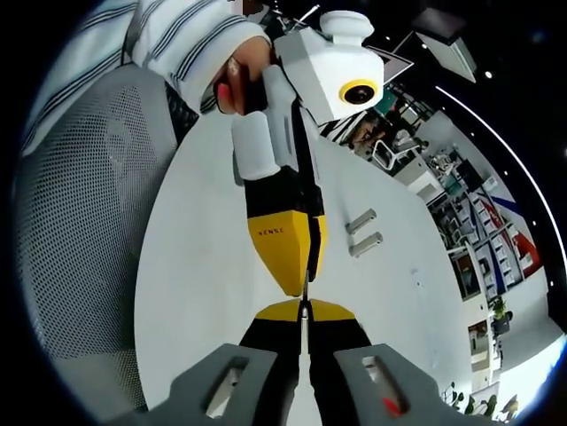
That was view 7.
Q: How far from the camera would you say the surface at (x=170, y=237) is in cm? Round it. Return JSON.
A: {"result_cm": 18}
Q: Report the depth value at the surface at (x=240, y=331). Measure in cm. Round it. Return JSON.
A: {"result_cm": 17}
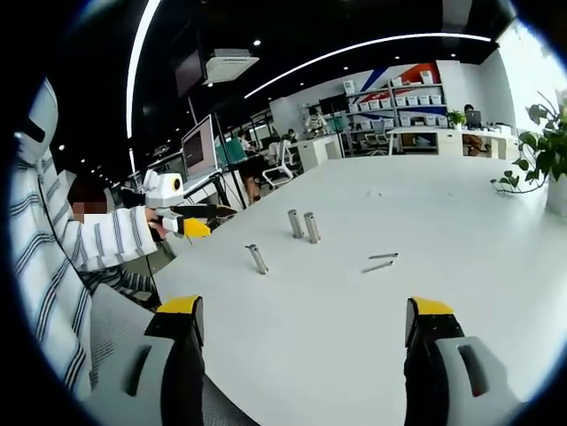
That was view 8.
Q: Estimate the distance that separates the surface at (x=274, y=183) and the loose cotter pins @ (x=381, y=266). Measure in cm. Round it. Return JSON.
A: {"result_cm": 228}
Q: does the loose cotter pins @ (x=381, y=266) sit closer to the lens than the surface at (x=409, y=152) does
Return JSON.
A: {"result": true}
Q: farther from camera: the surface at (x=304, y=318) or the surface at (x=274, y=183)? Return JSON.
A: {"result": "surface at (x=274, y=183)"}
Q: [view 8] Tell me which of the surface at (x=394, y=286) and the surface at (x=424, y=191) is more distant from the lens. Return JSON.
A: {"result": "surface at (x=424, y=191)"}
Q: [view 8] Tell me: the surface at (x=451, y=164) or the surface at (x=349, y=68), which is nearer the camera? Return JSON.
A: {"result": "surface at (x=451, y=164)"}
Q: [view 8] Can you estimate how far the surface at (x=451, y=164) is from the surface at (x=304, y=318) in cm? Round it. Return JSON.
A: {"result_cm": 85}
